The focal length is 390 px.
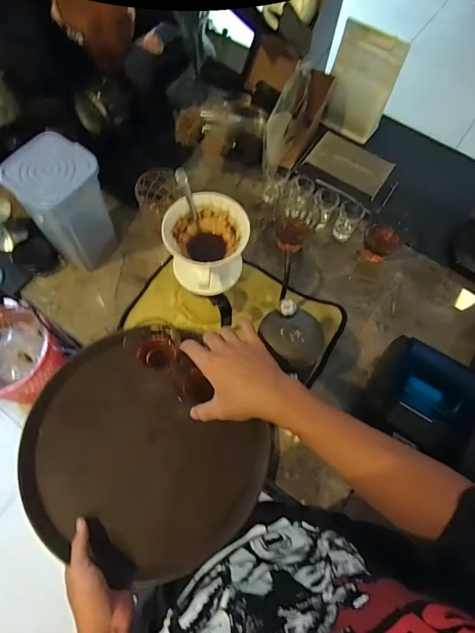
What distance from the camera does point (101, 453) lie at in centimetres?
54.1

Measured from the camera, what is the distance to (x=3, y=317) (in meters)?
1.36

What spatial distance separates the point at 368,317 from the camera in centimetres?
67.4

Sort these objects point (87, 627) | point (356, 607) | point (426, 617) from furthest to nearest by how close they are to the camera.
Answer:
point (87, 627)
point (356, 607)
point (426, 617)

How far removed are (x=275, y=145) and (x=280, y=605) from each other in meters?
0.72

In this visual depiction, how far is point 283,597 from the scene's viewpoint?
0.979ft

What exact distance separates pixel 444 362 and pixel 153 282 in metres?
0.47

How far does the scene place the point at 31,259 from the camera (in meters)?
0.68

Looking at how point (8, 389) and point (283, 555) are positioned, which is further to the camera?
point (8, 389)

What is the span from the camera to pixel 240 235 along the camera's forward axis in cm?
53.0

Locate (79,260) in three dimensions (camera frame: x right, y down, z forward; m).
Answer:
(-0.269, -0.095, 0.659)

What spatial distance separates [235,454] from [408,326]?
14.78 inches

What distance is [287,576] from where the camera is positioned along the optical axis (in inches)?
13.09

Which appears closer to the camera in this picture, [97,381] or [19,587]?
[97,381]

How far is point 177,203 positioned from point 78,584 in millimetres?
482

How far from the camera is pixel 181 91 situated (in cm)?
70.3

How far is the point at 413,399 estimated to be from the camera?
56.2cm

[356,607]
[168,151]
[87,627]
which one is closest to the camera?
[356,607]

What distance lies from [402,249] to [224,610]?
63.3 centimetres

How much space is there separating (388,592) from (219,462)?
0.35 metres

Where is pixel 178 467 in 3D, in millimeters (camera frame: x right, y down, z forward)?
(-84, 215, 553)

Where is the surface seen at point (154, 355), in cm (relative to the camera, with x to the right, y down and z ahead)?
(-13.2, 6.2, 61.2)

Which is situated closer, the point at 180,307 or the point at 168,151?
the point at 180,307
